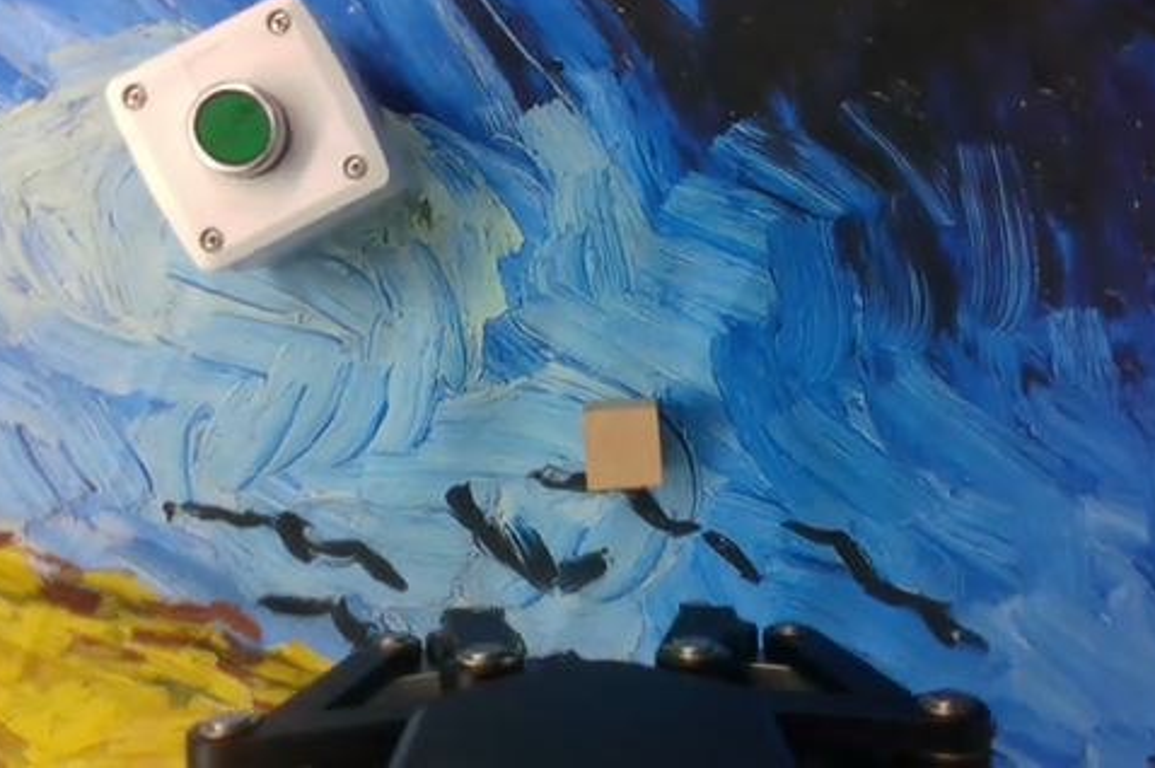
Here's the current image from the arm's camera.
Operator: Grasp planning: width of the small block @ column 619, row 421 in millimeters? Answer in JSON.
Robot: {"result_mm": 27}
